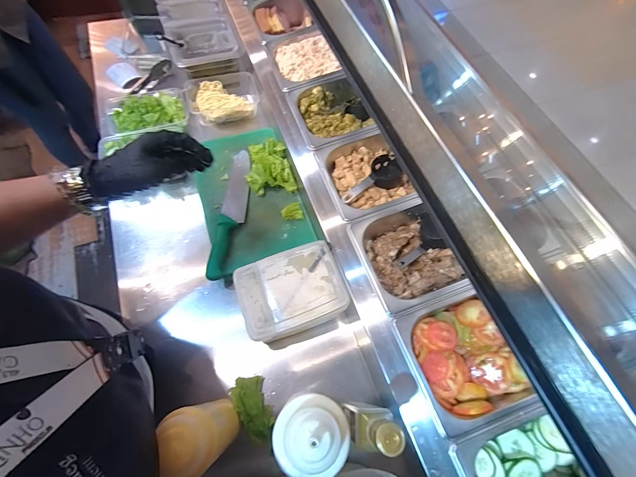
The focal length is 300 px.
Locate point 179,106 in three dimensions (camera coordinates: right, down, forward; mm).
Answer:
(-334, -318, 732)

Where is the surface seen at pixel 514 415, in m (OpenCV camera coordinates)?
(0.267, 0.241, 0.412)

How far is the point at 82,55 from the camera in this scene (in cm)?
195.9

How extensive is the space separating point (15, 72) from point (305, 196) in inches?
41.85

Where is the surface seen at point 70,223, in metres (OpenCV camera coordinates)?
(-1.237, -0.076, 1.517)

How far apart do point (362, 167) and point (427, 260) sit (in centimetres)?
22.4

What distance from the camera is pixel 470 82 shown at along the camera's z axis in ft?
5.649

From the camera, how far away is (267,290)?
480mm

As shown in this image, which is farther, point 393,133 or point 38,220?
point 38,220

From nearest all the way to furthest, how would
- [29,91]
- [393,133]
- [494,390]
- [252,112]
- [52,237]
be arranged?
[393,133] → [494,390] → [252,112] → [29,91] → [52,237]

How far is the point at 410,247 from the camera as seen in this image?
59.3 centimetres

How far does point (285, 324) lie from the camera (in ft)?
1.512

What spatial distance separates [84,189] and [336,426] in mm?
387

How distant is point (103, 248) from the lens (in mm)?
1448

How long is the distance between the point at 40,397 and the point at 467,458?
1.532ft

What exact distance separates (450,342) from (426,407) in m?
0.099

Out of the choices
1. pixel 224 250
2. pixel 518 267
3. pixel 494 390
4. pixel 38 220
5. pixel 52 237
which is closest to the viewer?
pixel 518 267

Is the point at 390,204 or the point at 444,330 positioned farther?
the point at 390,204

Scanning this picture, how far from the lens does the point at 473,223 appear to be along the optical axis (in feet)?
0.813

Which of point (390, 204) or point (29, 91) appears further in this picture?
point (29, 91)

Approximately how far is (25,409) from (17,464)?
0.112 feet

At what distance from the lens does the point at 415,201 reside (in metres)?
0.541

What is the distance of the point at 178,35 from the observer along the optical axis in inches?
30.48
